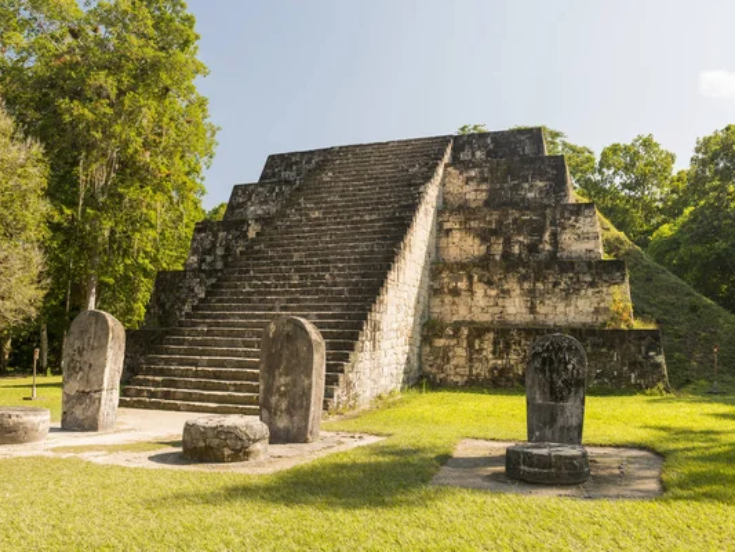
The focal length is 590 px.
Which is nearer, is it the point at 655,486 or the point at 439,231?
the point at 655,486

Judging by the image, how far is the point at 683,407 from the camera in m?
9.78

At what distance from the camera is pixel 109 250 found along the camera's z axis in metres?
17.4

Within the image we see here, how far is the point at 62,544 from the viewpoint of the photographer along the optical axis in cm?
336

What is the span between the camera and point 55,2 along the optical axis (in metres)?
17.6

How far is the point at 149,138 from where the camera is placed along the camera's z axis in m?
17.7

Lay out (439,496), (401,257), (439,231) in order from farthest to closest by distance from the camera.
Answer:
(439,231), (401,257), (439,496)

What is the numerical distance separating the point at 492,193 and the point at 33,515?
41.5 feet

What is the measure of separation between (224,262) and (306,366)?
773 cm

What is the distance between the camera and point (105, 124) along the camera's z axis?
16613mm

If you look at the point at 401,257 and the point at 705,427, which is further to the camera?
the point at 401,257

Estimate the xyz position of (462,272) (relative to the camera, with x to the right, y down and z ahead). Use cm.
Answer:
(216, -8, 1343)

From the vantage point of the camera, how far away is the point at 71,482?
4635 mm

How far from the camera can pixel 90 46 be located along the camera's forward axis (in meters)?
17.3

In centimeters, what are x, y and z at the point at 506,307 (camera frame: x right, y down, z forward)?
(307, 68, 1306)

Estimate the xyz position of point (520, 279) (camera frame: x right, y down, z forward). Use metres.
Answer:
(3.36, 0.08, 13.02)

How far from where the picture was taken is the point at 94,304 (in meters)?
17.2

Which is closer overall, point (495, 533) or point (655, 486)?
point (495, 533)

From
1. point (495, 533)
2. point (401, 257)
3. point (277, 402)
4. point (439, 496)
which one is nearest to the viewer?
point (495, 533)

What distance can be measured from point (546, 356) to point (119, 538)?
4904 mm

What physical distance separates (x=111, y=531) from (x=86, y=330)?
4601mm

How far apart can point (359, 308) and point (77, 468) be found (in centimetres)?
611

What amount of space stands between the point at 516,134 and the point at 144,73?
36.4 feet
